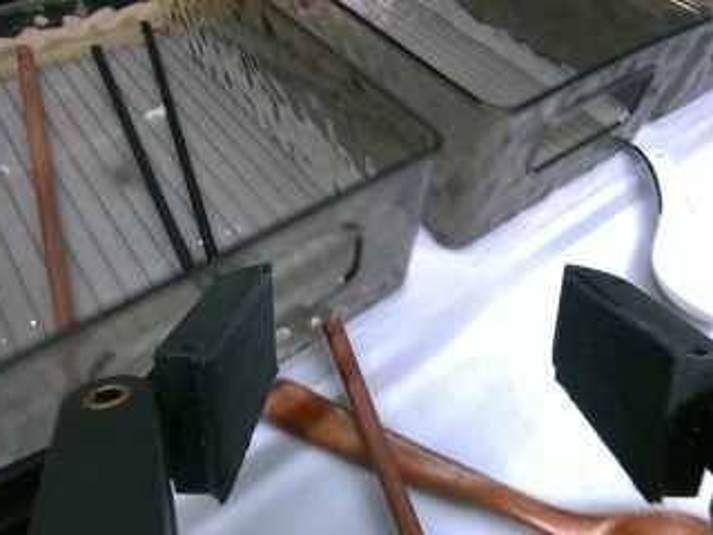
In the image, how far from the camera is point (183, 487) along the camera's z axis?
0.071 m

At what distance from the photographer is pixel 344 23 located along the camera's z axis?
0.669 ft

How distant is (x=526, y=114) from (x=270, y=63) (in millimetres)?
120

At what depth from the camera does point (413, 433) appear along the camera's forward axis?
0.173 metres

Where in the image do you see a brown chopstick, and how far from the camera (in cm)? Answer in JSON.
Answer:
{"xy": [370, 426], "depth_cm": 16.4}

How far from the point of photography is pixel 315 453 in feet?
0.550

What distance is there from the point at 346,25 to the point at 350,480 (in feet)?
0.586

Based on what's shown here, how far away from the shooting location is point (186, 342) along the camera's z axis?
0.070 metres

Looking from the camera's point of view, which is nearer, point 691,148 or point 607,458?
point 607,458

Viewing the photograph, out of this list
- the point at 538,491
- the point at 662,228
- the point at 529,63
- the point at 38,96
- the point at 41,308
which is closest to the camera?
the point at 538,491

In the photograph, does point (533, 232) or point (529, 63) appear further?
point (529, 63)

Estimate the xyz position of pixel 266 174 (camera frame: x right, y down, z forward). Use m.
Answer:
(-0.045, -0.046, 0.244)

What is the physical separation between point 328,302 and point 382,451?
0.176 feet

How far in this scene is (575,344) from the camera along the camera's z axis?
0.090 m

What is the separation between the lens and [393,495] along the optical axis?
15.1cm

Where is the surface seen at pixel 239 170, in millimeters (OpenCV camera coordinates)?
(-58, -49, 245)

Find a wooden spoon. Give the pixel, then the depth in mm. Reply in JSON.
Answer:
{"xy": [437, 473], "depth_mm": 158}

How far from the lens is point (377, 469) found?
157mm

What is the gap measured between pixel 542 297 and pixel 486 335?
3.5 cm
